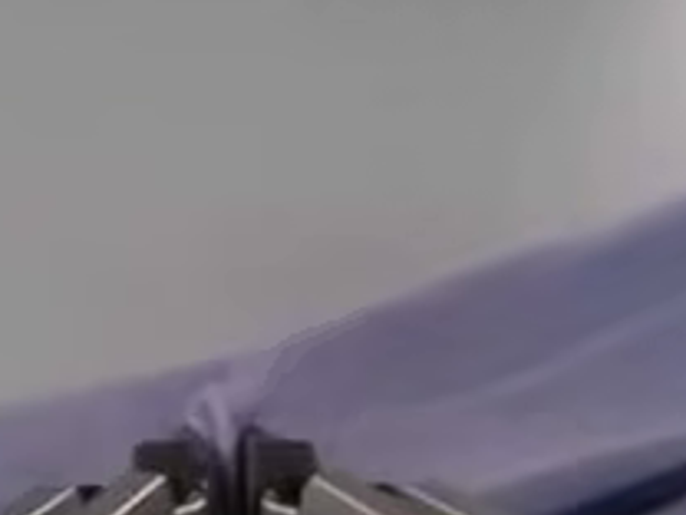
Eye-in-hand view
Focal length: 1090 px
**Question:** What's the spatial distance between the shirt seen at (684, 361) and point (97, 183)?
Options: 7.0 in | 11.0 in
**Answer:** 7.0 in

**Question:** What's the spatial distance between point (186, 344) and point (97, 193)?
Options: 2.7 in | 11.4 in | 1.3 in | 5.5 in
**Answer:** 2.7 in

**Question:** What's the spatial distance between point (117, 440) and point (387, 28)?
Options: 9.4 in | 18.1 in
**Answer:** 9.4 in

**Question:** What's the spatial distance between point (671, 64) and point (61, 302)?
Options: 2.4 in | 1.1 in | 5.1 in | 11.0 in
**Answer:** 11.0 in

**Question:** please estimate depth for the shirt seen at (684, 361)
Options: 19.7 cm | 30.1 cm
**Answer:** 30.1 cm

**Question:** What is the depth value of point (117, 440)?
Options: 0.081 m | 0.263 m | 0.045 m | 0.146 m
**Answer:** 0.263 m

